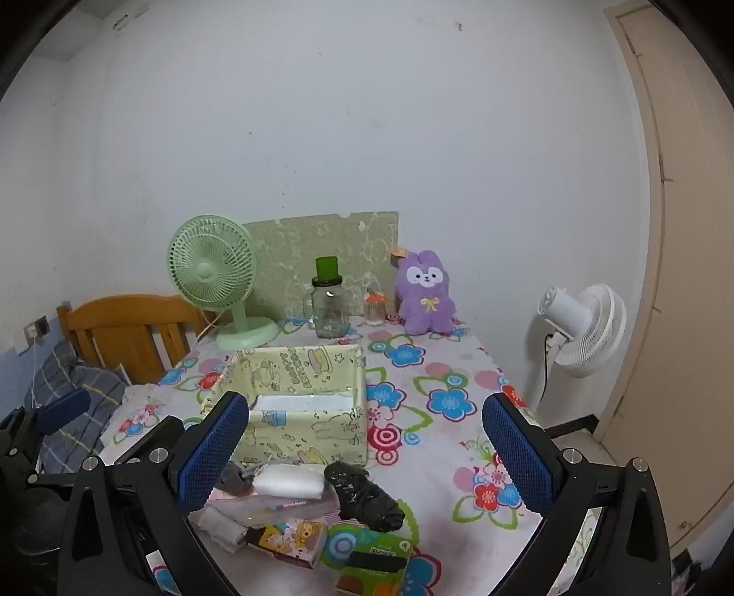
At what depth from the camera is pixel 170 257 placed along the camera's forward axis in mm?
501

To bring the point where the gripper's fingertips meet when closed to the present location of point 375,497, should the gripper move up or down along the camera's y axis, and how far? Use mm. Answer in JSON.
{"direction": "down", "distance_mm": 152}

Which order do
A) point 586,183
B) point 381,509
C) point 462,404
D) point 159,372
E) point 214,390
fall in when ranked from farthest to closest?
point 159,372 → point 586,183 → point 462,404 → point 214,390 → point 381,509

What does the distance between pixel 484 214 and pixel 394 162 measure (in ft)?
0.93

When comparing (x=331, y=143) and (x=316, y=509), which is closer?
(x=316, y=509)

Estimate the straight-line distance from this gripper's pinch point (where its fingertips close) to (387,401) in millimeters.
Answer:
327

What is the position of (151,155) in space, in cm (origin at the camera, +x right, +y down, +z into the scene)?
(-66.9, -49.7, 58.7)

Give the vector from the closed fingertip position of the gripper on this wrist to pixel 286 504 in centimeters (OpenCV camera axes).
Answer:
(-8.0, 15.3, 9.9)

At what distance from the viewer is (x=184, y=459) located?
0.06 m

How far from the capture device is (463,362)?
0.53 metres

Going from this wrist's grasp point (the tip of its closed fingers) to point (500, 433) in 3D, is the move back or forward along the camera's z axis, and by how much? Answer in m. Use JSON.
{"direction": "back", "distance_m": 0.038}

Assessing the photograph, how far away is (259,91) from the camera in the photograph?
554 mm

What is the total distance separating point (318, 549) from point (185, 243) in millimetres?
575

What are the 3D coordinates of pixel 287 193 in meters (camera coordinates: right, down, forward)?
(-0.202, -0.317, 0.673)

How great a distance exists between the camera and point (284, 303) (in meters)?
0.78

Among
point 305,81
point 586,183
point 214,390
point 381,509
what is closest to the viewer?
point 381,509

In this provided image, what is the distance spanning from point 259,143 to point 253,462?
72.8 cm

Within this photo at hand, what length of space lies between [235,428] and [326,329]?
568 mm

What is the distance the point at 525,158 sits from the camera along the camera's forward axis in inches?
25.01

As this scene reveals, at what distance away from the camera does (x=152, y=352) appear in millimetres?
801

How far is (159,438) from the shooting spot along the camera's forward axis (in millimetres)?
90

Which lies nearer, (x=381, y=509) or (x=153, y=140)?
(x=381, y=509)

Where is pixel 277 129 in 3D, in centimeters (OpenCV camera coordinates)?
(-23.0, -48.6, 60.5)

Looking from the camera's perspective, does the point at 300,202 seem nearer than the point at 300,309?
Yes

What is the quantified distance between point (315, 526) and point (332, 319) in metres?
0.48

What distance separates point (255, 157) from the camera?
2.065 ft

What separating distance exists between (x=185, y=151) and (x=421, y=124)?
0.67 metres
